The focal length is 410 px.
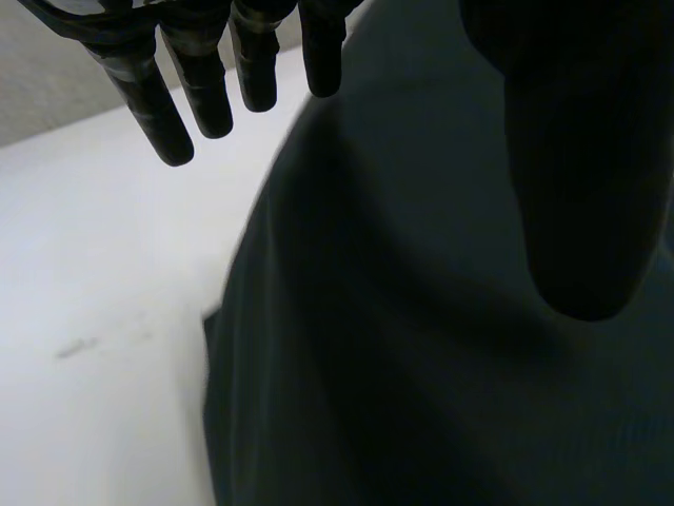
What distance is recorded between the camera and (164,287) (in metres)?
0.311

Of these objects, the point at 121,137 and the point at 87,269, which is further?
the point at 121,137

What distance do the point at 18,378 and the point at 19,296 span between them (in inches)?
3.99

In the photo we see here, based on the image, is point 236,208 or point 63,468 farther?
point 236,208

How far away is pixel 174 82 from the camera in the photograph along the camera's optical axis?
728mm

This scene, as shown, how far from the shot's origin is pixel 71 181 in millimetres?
507

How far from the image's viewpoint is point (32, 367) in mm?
275

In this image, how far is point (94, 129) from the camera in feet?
2.160

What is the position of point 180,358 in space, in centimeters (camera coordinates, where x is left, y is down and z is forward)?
(9.7, 6.3, 25.5)

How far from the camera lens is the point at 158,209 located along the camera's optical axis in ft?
1.333

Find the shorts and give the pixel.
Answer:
[422,369]

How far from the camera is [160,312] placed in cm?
29.1

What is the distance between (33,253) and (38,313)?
105 millimetres

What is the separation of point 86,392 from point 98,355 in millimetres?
28

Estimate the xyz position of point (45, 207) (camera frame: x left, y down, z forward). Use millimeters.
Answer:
(332, -56, 465)

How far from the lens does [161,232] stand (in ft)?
1.220

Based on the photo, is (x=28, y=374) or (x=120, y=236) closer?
(x=28, y=374)

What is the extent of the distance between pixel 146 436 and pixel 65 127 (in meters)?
0.673
